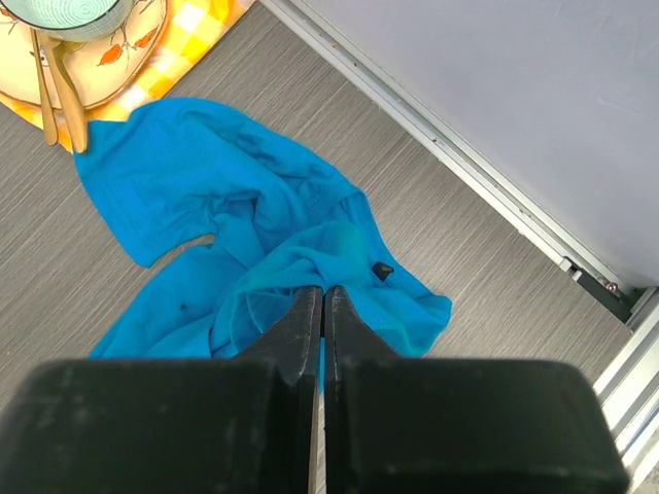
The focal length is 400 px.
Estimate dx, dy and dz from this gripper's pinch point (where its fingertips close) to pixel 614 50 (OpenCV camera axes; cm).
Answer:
(17.7, -13.9, 9.7)

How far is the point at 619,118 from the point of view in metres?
0.281

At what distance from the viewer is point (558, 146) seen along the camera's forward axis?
1.134ft

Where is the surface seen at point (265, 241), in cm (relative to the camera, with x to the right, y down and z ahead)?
(-6.0, -0.5, 37.0)

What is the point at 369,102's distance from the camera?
0.413 m

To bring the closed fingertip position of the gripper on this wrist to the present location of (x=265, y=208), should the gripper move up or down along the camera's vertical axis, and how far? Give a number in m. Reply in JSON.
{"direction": "up", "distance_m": 0.053}

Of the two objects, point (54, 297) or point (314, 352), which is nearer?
point (314, 352)

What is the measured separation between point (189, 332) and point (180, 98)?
23.1 cm

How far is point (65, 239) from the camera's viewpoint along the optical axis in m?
0.389

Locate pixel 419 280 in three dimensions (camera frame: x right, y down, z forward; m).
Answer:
(0.086, 0.033, 0.393)

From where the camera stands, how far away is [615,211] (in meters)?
0.363

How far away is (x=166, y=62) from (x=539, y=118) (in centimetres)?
35.0

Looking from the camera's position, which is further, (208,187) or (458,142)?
(458,142)

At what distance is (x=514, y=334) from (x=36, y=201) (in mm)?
486

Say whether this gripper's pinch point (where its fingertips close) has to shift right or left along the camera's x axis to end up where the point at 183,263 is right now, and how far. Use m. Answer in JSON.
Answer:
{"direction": "left", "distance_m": 0.136}

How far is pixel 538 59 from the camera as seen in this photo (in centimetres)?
28.9

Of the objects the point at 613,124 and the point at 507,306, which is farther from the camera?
the point at 507,306

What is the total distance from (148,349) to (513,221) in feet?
1.206

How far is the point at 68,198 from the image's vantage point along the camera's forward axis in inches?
15.50

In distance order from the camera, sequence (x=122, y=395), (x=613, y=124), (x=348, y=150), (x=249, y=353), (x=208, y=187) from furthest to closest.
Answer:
(x=348, y=150), (x=208, y=187), (x=613, y=124), (x=249, y=353), (x=122, y=395)

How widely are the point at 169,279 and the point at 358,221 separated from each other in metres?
0.187

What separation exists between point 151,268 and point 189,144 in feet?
0.409

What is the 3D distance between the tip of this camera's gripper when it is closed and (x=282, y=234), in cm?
22.8

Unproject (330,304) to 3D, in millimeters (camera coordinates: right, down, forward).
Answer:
(0, 17, 118)

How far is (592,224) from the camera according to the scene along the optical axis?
40.0 cm

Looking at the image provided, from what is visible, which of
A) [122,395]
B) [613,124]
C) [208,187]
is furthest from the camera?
[208,187]

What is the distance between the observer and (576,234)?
1.408 ft
